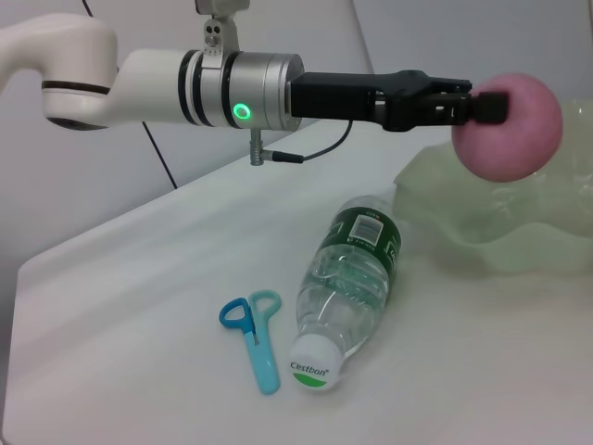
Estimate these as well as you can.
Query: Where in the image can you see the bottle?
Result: (351, 279)
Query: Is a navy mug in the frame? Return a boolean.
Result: false
